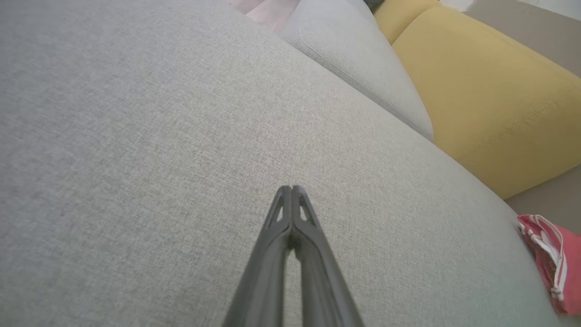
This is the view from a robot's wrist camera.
sensor-to-point at (226,277) distance:
0.133 metres.
the point at (502,258) distance from lens:
0.311 metres.
true distance the point at (226,277) to the point at (56,106):
0.151 metres.
depth of the point at (255,44):
0.303 metres.
less depth (the point at (486,260) vs the point at (206,298)):
The point at (206,298).
the point at (255,44)–the point at (502,258) distance:
0.472 metres.
the point at (56,106) vs the point at (110,314) farther:
The point at (56,106).
